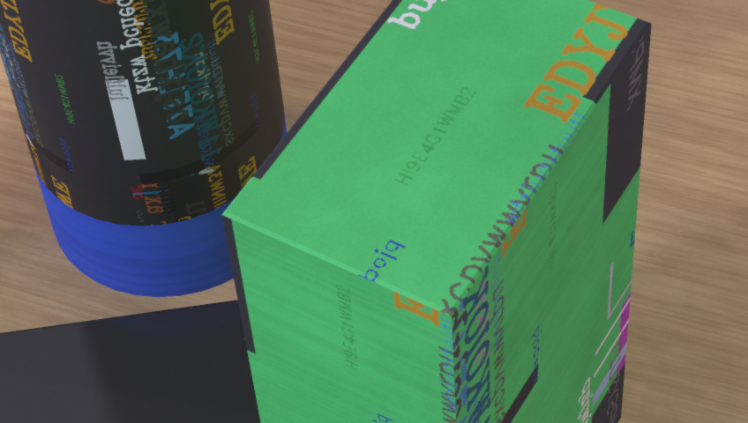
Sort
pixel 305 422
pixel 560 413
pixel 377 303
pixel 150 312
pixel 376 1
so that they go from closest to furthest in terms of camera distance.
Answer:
pixel 377 303
pixel 305 422
pixel 560 413
pixel 150 312
pixel 376 1

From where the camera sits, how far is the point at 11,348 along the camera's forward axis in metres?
0.660

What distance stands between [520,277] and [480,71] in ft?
0.171

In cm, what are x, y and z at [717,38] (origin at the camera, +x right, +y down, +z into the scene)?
(13.0, -6.5, 74.2)

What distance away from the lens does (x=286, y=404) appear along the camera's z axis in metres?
0.518

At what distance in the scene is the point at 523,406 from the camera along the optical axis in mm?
526

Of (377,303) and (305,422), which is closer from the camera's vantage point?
(377,303)

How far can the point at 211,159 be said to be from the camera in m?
0.633

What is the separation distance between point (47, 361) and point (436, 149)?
231 mm

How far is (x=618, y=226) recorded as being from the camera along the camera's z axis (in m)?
0.543

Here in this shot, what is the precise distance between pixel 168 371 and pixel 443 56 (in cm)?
20.3

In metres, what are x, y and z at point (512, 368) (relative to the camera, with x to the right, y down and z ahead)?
(0.036, 0.040, 0.503)

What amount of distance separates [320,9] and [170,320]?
6.29 inches

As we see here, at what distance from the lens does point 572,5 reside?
0.499 metres

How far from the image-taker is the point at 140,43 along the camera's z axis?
583mm

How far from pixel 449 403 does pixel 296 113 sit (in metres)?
0.276

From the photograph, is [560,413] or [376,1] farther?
[376,1]

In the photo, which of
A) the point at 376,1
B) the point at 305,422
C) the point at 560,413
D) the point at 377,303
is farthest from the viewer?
the point at 376,1

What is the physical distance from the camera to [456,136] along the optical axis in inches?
18.67

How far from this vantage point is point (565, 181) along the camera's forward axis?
48.1 cm

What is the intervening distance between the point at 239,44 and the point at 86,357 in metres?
0.124

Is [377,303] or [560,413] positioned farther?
[560,413]

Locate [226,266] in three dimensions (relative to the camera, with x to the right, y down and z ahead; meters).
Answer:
(-0.051, 0.019, 0.677)
